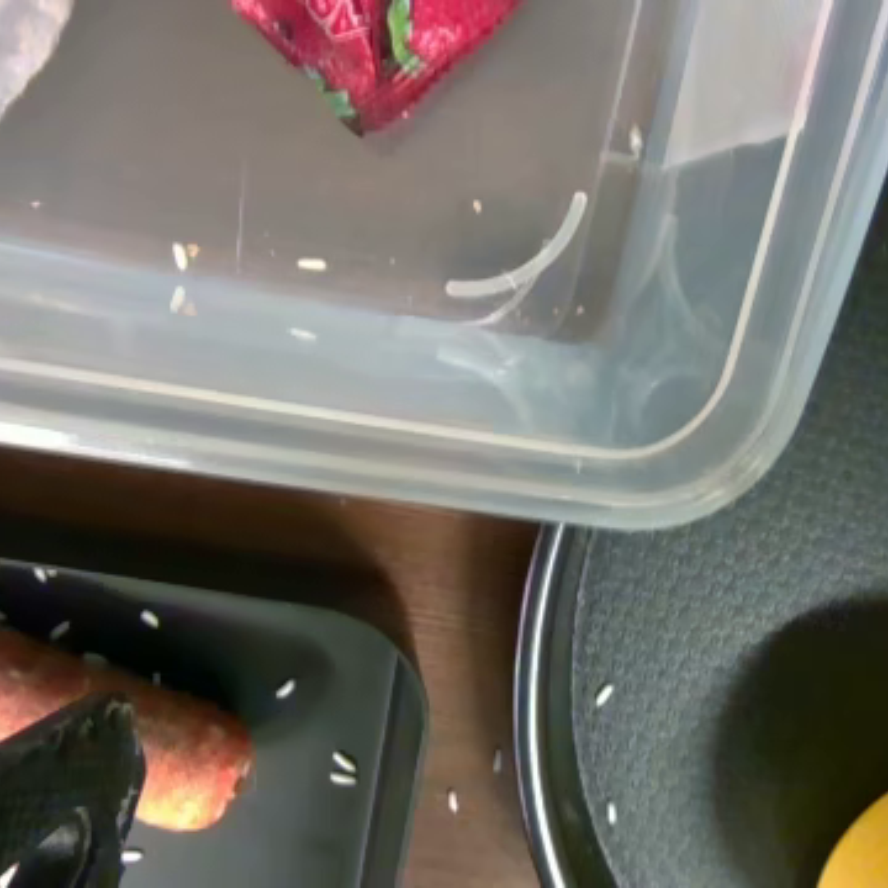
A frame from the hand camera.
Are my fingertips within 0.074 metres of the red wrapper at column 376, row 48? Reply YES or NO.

NO

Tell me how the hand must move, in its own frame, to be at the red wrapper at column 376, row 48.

left: 0.032 metres, up: 0.073 metres, forward: 0.114 metres

